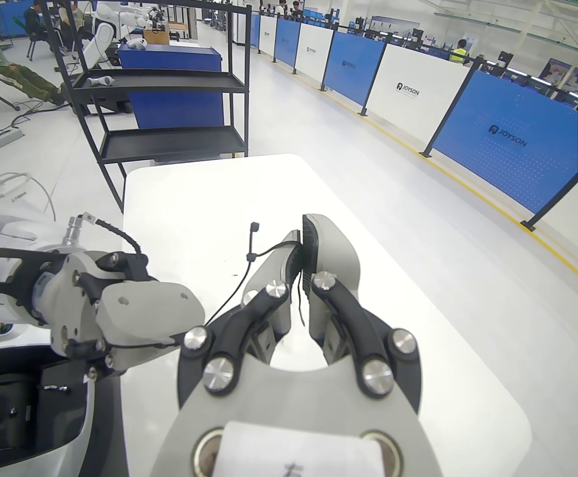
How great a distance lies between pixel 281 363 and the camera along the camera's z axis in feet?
1.169

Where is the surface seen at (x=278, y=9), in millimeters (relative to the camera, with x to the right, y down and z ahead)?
(-556, -5310, 4905)

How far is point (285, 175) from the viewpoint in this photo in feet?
2.518

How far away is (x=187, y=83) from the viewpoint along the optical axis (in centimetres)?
108.3

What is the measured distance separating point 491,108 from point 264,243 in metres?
2.995

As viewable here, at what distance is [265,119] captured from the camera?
2.807 m

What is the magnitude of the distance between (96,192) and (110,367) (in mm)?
2009

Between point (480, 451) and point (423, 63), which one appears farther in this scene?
point (423, 63)

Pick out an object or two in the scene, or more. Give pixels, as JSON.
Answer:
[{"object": "black zip tie", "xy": [254, 225]}]

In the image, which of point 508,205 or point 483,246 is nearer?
point 483,246

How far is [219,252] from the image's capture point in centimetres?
48.9

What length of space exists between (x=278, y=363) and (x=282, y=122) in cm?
299.9

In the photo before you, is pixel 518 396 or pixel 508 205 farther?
pixel 508 205

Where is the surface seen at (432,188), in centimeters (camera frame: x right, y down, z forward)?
(146.0, -44.5, 238.7)

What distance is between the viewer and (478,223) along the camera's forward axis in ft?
6.763

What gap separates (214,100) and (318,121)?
79.37 inches

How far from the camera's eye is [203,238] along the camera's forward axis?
50.8 cm

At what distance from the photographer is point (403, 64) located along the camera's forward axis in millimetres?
2974
